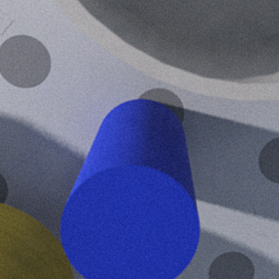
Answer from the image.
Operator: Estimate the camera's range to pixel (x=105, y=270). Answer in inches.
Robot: Roughly 4.6 in.
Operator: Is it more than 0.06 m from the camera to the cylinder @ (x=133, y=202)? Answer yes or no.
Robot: Yes.
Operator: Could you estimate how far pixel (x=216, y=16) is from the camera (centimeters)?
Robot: Roughly 16.8 cm.
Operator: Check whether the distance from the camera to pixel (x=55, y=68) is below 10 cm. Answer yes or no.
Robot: No.
